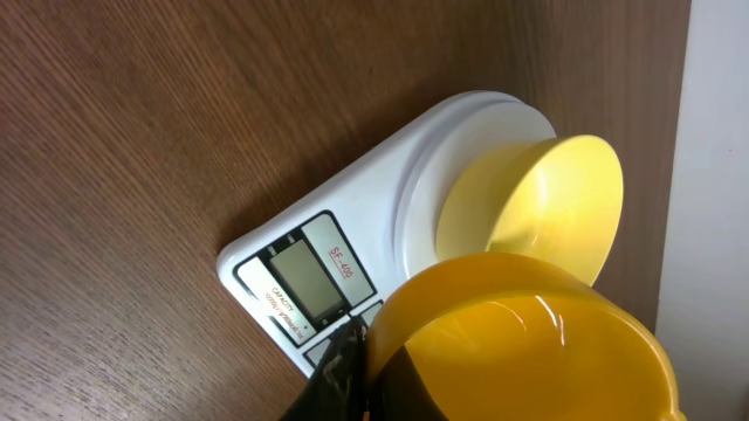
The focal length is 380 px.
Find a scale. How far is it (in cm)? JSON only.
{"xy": [313, 270], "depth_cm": 20.0}
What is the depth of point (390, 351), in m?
0.076
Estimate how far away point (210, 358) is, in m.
0.205
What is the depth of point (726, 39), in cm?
36.6
